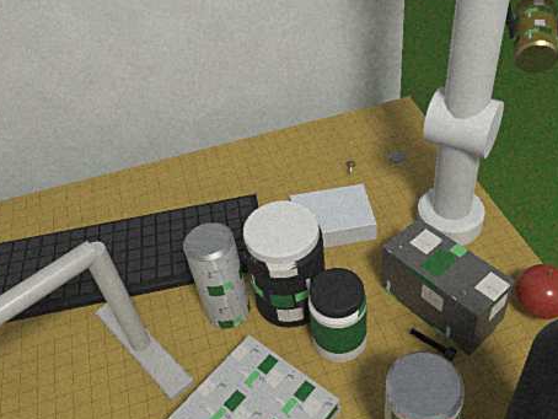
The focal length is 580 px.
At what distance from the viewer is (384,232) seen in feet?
2.54

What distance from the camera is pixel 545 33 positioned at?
33.89 inches

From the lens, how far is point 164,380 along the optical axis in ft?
2.12

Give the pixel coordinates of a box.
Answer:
[341, 214]

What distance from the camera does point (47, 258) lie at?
0.79 metres

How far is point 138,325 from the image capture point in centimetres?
64.9

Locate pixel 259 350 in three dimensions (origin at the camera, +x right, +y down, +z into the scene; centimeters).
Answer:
(-2.0, 15.2, 63.8)

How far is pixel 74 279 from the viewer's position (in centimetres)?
75.5

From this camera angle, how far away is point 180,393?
0.64 metres

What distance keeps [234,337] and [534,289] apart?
1.123 ft

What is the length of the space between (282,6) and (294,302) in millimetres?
464

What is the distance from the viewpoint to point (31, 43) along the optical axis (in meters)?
0.81

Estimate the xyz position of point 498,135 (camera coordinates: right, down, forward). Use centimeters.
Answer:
(80.2, -27.1, 207.8)
